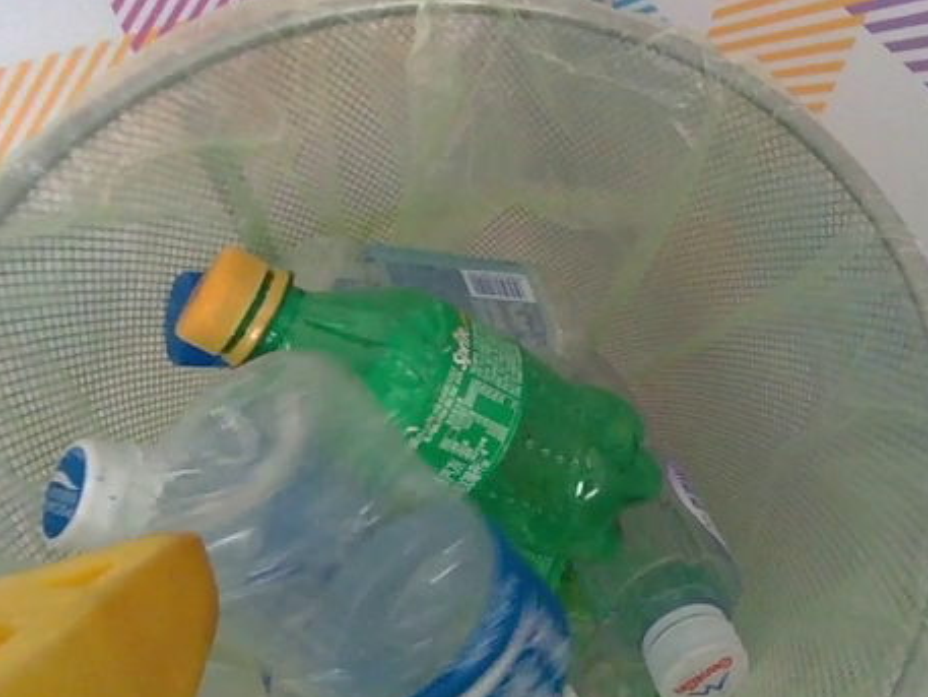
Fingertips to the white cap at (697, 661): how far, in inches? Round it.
Approximately 7 inches.
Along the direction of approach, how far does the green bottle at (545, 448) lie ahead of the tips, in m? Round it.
Approximately 0.13 metres.
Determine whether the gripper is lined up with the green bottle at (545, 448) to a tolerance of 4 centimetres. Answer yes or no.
No.
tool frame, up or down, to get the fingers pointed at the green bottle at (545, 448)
Down.
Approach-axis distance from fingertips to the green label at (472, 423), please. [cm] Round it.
Approximately 12 centimetres.
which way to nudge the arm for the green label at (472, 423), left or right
Left.
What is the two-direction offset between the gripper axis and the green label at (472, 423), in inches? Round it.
Left by 1 inch; down by 3 inches.
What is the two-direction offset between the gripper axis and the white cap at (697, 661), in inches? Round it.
Shift 2 inches right and 6 inches down.
